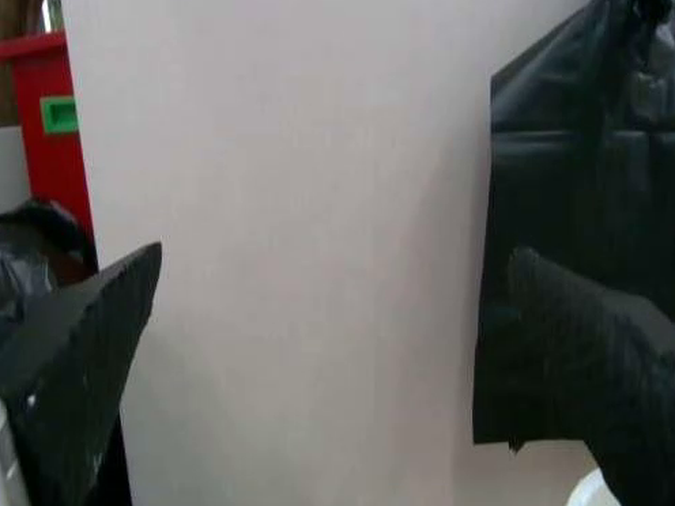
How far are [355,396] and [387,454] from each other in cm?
7.1

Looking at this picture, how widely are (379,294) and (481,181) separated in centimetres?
14.4

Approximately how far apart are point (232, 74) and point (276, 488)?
38.4 centimetres

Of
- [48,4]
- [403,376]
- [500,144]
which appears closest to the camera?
[500,144]

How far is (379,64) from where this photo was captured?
0.466 metres

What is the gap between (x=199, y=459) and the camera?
0.551 m

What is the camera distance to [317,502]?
0.564m

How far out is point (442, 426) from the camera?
54.5 centimetres

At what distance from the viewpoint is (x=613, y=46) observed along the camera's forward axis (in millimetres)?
422

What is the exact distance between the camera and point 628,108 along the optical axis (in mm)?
427

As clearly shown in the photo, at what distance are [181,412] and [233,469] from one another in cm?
8.7

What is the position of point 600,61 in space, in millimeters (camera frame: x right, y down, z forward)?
(238, -130, 423)

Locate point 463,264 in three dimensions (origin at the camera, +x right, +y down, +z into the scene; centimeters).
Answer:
(13.9, 1.0, 50.8)

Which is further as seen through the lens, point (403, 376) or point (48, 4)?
point (48, 4)

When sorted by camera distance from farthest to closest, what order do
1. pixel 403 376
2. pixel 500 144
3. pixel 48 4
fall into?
pixel 48 4, pixel 403 376, pixel 500 144

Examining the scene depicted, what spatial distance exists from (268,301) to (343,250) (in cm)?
9.8

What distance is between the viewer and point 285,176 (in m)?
0.486

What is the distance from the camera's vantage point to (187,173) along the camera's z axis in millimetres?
482

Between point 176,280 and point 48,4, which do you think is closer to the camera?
point 176,280

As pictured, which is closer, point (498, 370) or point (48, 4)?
point (498, 370)

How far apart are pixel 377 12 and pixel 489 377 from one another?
29.8 cm

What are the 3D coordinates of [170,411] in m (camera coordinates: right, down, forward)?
(-0.210, 0.150, 0.538)

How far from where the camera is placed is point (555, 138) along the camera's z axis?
0.426 m
